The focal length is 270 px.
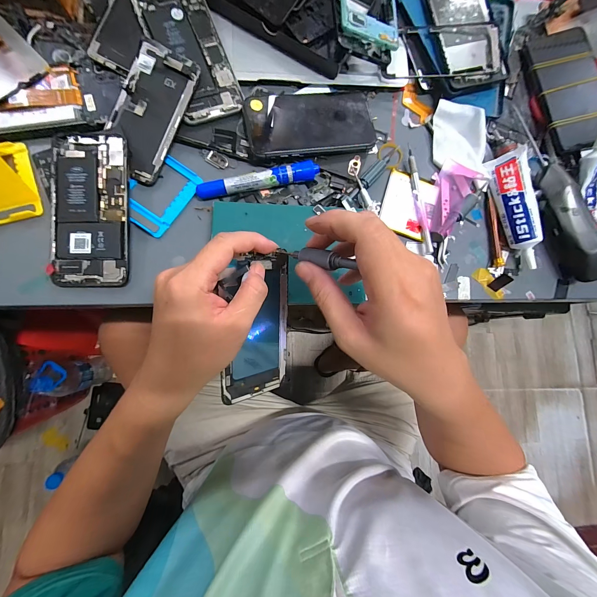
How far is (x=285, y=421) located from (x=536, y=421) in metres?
1.15

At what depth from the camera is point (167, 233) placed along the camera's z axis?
29.8cm

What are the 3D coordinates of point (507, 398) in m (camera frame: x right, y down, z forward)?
(0.832, 0.398, 1.084)

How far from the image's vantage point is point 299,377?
3.318ft

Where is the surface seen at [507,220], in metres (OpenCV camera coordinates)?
(0.250, -0.093, 0.325)

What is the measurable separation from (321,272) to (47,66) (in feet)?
1.20

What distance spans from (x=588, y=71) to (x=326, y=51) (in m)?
0.33

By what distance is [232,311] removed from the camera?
21.8 centimetres

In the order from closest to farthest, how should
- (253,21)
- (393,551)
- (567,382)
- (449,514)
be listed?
(393,551)
(449,514)
(253,21)
(567,382)

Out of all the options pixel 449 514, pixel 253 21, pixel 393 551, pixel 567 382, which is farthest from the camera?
pixel 567 382

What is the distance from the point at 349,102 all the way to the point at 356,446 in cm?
45.6

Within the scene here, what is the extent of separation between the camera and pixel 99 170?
0.28m

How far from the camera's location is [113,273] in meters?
0.28

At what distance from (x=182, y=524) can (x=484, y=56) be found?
2.057ft

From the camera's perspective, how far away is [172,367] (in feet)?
0.69

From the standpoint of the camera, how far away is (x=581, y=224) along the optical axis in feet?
1.03

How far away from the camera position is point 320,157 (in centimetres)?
31.7

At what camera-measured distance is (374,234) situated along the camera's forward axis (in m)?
0.17

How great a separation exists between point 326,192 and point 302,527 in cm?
34.2

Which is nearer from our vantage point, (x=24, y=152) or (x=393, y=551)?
(x=393, y=551)

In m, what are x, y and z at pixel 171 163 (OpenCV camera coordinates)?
(-0.140, -0.149, 0.299)

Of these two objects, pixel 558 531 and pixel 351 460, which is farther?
pixel 351 460
